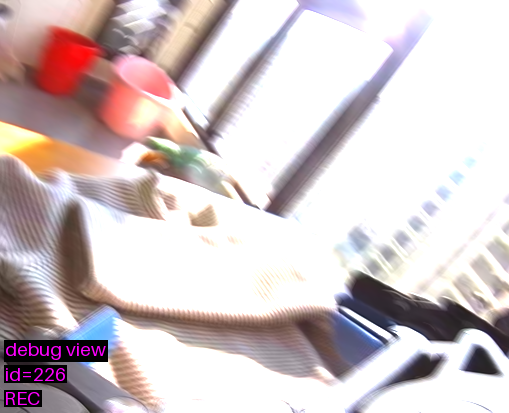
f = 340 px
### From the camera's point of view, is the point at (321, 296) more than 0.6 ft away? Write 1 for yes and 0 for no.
1

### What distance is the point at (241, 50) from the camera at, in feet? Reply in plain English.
The point at (241, 50) is at a depth of 6.2 ft.

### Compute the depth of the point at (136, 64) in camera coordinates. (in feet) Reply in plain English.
The camera sees the point at (136, 64) at a depth of 5.9 ft.

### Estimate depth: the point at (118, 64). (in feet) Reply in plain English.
The camera's distance to the point at (118, 64) comes out to 5.5 ft.

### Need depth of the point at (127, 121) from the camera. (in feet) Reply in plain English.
The estimated depth of the point at (127, 121) from the camera is 5.4 ft.

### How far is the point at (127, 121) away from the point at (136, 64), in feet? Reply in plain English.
The actual distance between the point at (127, 121) and the point at (136, 64) is close to 1.4 ft.

